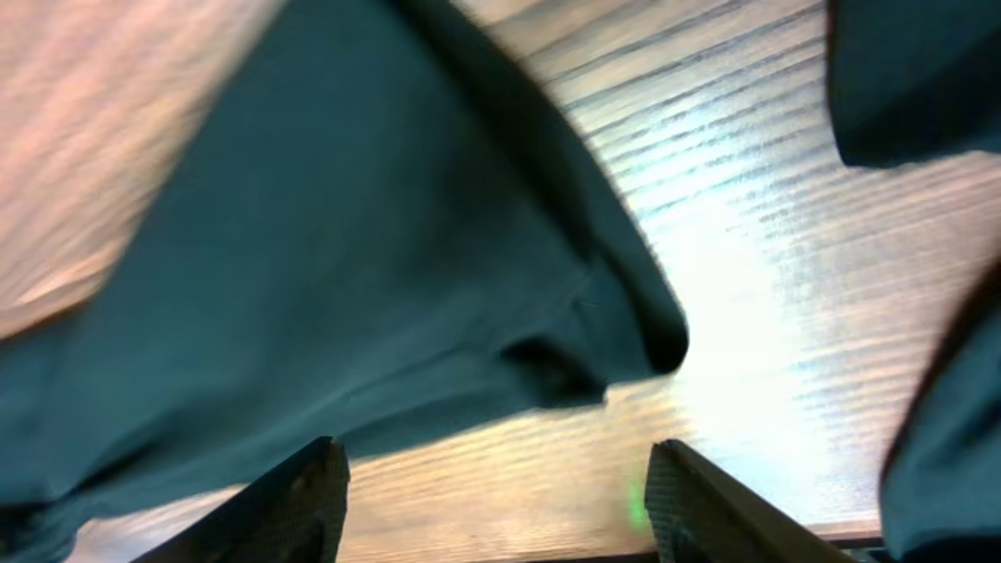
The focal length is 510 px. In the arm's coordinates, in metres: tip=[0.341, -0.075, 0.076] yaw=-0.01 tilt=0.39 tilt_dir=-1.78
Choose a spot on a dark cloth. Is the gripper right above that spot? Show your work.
Dark cloth: at (383, 286)
Going straight down, the gripper lands at: (519, 200)
Error right in the picture ≈ -0.046 m
Error up in the picture ≈ -0.037 m
Picture right, in the arm's axes = (cos(yaw), sin(yaw)) = (cos(-0.01), sin(-0.01)) = (1.000, -0.010)
Picture up, in the arm's axes = (-sin(yaw), cos(yaw)) = (0.010, 1.000)
Move = error right * picture right + error up * picture up = -0.046 * (1.000, -0.010) + (-0.037) * (0.010, 1.000) = (-0.046, -0.037) m
New position = tip + move = (0.341, -0.075) + (-0.046, -0.037) = (0.295, -0.112) m
Distance to move = sqrt((-0.046)^2 + (-0.037)^2) = 0.059 m
Lined up (within 0.02 m)? 0.059 >= 0.02, so no
